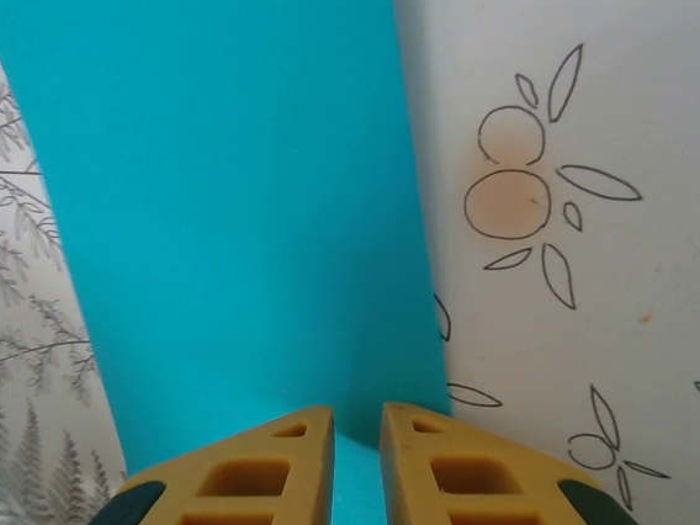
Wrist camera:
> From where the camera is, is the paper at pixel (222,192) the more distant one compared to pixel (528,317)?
yes
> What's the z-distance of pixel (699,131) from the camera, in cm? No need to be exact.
about 6 cm
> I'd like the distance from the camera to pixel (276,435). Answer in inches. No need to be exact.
about 3 in
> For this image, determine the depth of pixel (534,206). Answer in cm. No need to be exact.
about 7 cm
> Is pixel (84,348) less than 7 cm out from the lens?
no
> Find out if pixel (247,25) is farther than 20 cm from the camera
no
